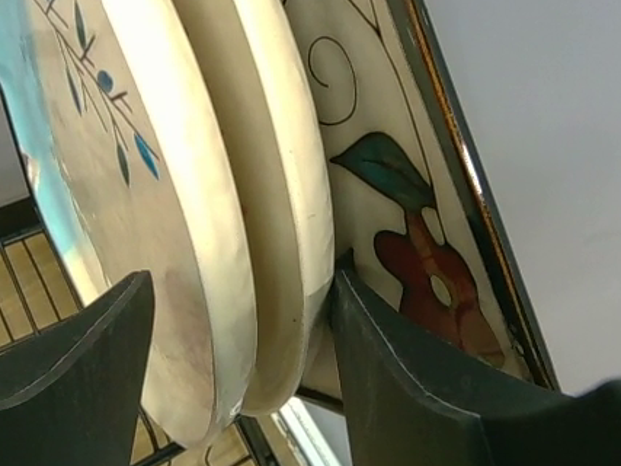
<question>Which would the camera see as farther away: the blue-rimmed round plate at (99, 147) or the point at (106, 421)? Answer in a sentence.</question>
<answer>Given the blue-rimmed round plate at (99, 147) and the point at (106, 421), the farther one from the lens is the blue-rimmed round plate at (99, 147).</answer>
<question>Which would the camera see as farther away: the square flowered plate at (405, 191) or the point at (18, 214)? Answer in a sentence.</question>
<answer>Given the square flowered plate at (405, 191) and the point at (18, 214), the farther one from the lens is the point at (18, 214).</answer>
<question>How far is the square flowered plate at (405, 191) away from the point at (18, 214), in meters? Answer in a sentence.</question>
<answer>A straight line from the square flowered plate at (405, 191) to the point at (18, 214) would be 0.388 m long.</answer>
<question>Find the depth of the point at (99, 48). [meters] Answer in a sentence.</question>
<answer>The range from the camera to the point at (99, 48) is 0.136 m.</answer>
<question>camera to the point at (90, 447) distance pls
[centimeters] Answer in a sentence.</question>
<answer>Relative to the camera, the point at (90, 447) sits at a depth of 9.5 cm.</answer>
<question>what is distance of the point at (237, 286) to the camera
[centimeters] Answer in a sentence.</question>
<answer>From the lens, the point at (237, 286) is about 12.3 cm away.</answer>
